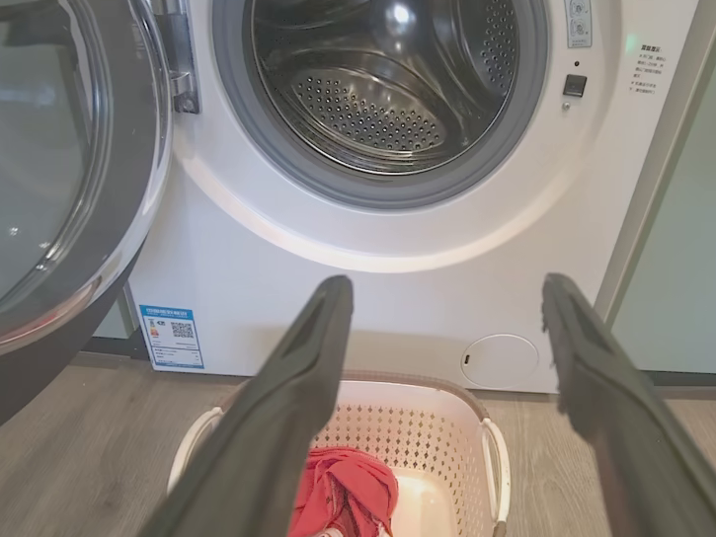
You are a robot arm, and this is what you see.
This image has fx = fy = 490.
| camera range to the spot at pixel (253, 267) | 63.8 cm |
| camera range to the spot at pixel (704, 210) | 51.3 cm |
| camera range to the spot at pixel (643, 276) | 57.7 cm |
